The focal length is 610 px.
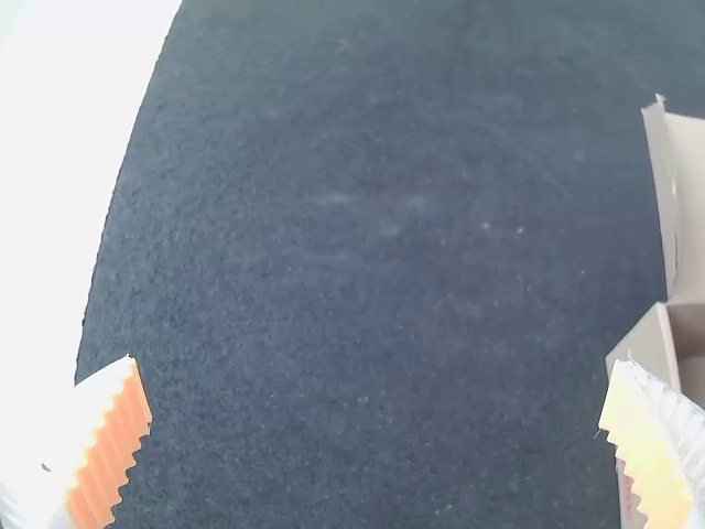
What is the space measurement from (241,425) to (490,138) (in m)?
0.298

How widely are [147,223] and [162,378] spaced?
0.126 m

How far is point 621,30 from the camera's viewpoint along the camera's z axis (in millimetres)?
584

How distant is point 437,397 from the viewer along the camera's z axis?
1.236 ft

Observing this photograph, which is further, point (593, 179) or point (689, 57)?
point (689, 57)

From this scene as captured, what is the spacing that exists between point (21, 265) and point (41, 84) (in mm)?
228

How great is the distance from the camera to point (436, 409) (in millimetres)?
373

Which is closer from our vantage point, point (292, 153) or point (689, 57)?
point (292, 153)

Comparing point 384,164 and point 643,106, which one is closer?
point 384,164

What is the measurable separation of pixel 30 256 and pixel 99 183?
0.087 metres

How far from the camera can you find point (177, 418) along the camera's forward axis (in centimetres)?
35.9

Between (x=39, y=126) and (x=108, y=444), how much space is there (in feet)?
1.686

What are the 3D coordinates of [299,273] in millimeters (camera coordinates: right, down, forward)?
(-55, -1, 414)

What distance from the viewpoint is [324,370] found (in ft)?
1.252

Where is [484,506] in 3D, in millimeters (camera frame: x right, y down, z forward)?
(64, 141, 344)

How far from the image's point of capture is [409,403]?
1.227 feet

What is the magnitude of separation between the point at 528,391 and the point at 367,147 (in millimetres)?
225

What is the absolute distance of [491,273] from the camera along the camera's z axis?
422 mm

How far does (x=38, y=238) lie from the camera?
1.417 ft

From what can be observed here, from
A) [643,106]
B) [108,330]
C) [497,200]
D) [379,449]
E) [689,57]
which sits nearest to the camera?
[379,449]

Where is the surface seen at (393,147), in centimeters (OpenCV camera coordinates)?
(1.1, -10.1, 47.3)

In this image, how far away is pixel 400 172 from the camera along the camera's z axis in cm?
46.1

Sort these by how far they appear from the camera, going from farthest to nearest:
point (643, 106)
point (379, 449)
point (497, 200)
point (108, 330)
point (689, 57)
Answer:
point (689, 57)
point (643, 106)
point (497, 200)
point (108, 330)
point (379, 449)
